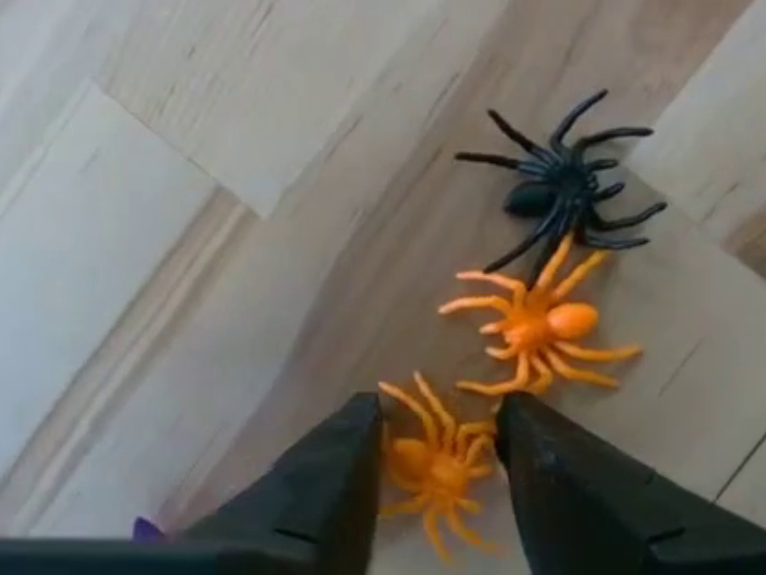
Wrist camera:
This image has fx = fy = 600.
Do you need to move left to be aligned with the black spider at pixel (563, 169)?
no
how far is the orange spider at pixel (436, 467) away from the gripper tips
About 1.1 cm from the orange spider at pixel (436, 467).
